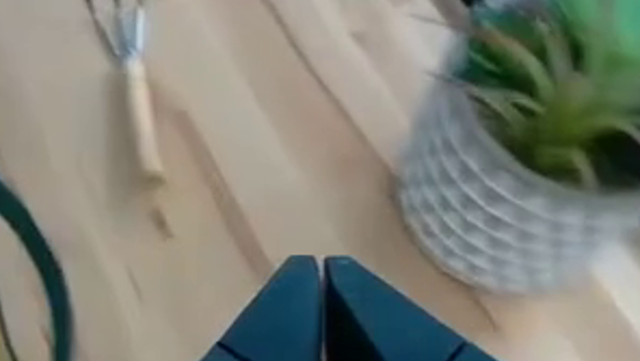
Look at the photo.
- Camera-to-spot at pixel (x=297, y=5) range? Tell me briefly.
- Approximately 0.510 m.
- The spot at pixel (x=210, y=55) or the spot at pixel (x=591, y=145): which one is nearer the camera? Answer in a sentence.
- I'd say the spot at pixel (x=591, y=145).
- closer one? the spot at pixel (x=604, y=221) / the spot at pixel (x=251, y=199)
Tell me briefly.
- The spot at pixel (x=604, y=221), by the look of it.
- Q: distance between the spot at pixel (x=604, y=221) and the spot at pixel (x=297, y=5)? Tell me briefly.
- approx 0.273 m
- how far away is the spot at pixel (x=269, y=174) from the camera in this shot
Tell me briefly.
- Approximately 0.441 m.
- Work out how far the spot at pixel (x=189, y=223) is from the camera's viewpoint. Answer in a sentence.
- Its depth is about 0.417 m.
